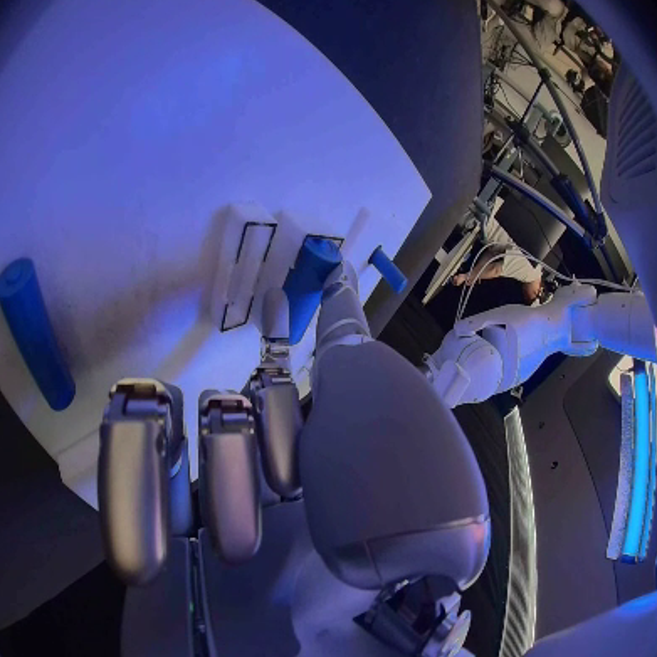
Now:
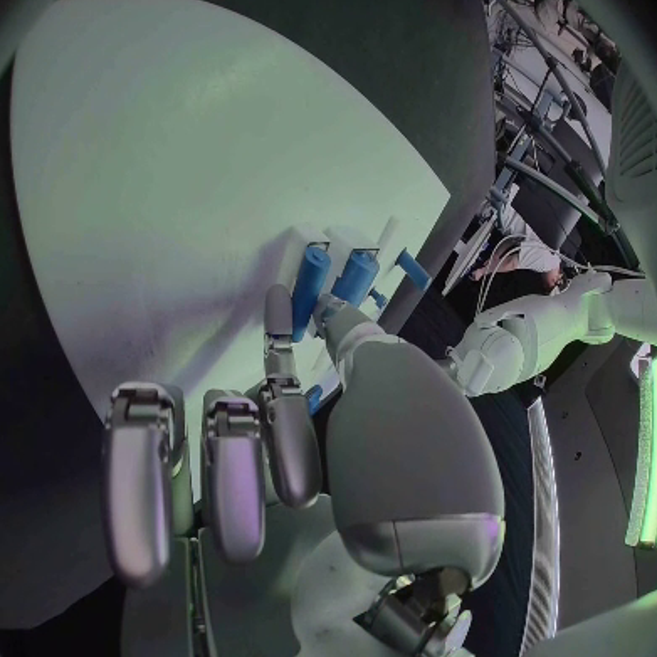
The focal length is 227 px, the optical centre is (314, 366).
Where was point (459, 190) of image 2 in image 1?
[442, 192]
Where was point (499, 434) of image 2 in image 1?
[476, 443]
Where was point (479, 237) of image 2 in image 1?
[461, 248]
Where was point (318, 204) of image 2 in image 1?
[264, 179]
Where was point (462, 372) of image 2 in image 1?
[438, 382]
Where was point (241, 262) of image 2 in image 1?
[165, 246]
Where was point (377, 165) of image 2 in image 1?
[342, 141]
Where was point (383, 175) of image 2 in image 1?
[351, 155]
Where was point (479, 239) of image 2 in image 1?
[461, 250]
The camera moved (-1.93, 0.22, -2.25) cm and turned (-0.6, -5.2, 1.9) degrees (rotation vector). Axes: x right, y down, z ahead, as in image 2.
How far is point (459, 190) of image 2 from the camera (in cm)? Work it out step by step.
Match in image 1: (442, 192)
Lens distortion: too large to triangulate
Depth ≈ 27.9 cm
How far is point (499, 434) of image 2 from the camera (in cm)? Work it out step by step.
Match in image 1: (476, 443)
Lens distortion: too large to triangulate
Depth ≈ 154.1 cm
